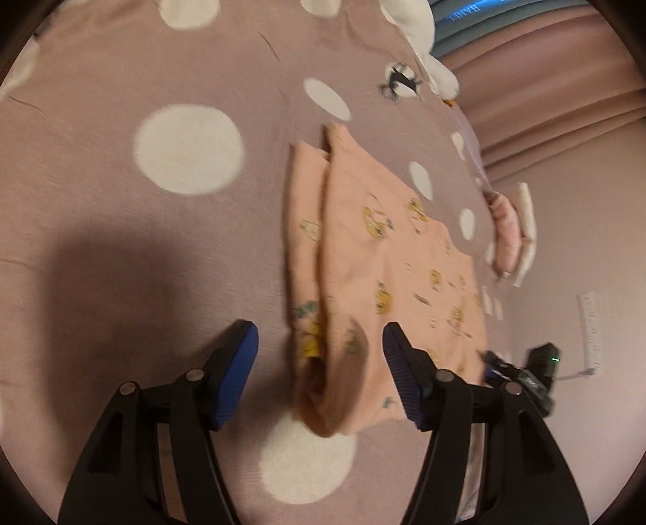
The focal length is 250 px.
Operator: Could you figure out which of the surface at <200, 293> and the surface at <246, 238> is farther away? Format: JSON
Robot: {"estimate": "surface at <246, 238>"}
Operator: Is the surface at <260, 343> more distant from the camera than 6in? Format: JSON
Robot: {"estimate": false}
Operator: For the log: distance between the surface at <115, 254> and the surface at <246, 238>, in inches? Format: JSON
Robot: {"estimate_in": 2.7}
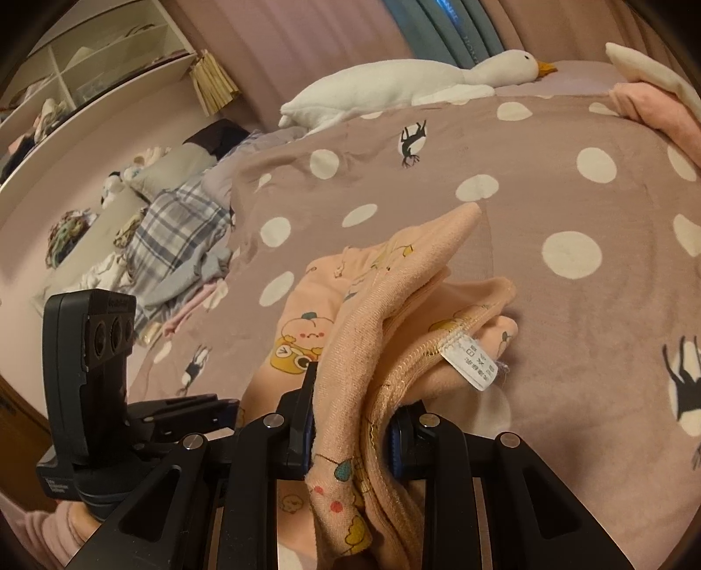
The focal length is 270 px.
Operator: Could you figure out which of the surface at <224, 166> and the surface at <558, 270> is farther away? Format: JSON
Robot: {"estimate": "surface at <224, 166>"}
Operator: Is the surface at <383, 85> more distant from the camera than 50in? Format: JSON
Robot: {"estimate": false}
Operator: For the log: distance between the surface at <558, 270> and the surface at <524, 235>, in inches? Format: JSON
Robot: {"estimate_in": 2.5}
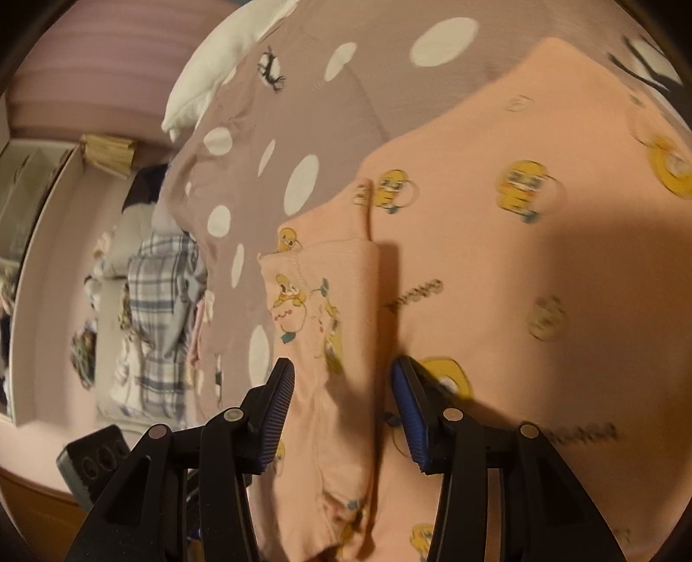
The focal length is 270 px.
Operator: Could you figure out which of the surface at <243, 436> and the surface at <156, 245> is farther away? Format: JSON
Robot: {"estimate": "surface at <156, 245>"}
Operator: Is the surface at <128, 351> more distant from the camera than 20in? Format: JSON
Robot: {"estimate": true}
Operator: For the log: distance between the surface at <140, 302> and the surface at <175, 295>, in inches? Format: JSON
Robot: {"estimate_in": 6.9}
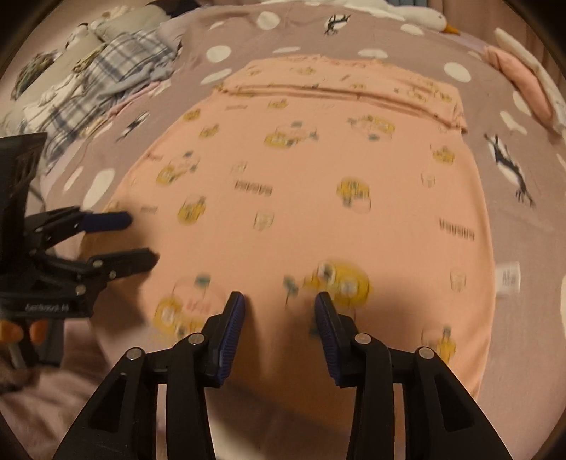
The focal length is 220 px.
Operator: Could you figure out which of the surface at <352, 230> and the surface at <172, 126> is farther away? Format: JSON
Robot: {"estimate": "surface at <172, 126>"}
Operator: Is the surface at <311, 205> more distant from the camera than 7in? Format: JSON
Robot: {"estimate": false}
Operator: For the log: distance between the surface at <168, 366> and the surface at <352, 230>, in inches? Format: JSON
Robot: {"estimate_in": 4.8}
